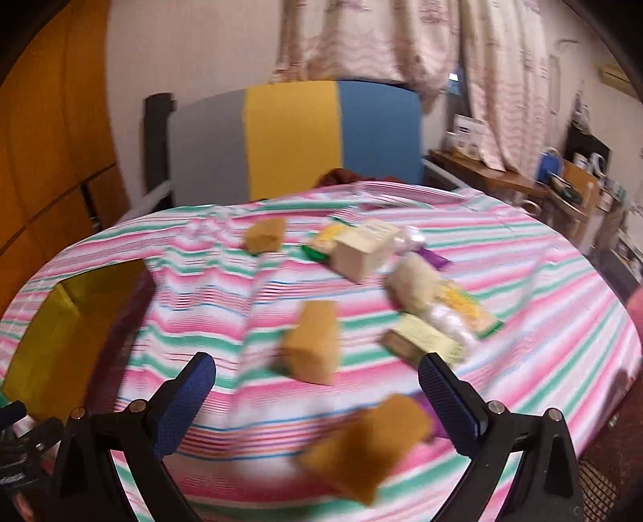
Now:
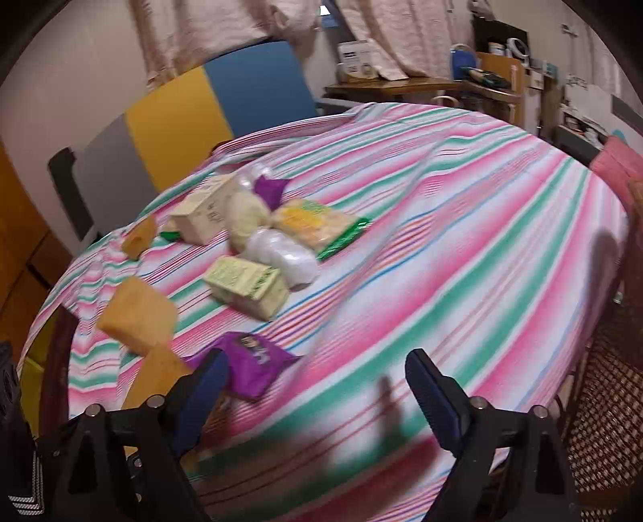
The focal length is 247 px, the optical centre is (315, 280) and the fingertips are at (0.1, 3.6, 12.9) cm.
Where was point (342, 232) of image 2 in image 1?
[490, 327]
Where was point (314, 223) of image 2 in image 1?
[472, 313]
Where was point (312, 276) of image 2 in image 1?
[469, 355]
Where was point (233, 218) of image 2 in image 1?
[420, 283]
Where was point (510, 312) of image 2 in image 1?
[565, 409]
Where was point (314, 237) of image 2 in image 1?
[473, 325]
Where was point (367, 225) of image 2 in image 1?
[501, 327]
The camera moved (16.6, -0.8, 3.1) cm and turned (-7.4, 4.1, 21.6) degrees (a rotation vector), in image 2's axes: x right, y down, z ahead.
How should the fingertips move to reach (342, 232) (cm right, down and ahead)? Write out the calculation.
Same point in image 1: (490, 327)
Lens distortion: too large to triangulate
Estimated depth: about 21.8 cm
Right of the camera = (x - centre x) * depth / focal length = (342 - 315) * 21.8 / 247 = 2.4 cm
Down from the camera = (y - centre y) * depth / focal length = (232 - 280) * 21.8 / 247 = -4.2 cm
From the fingertips = (right, down, depth) - fingertips = (2.4, -4.2, 21.8) - (0.1, 3.6, 12.9) = (2.3, -7.8, 8.9) cm
Between the fingers? no
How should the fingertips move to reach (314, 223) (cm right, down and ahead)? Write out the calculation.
Same point in image 1: (472, 313)
Lens distortion: too large to triangulate
Estimated depth: about 22.8 cm
Right of the camera = (x - centre x) * depth / focal length = (314 - 315) * 22.8 / 247 = -0.1 cm
Down from the camera = (y - centre y) * depth / focal length = (223 - 280) * 22.8 / 247 = -5.3 cm
From the fingertips = (right, down, depth) - fingertips = (-0.1, -5.3, 22.8) - (0.1, 3.6, 12.9) = (-0.2, -8.9, 9.9) cm
Between the fingers? no
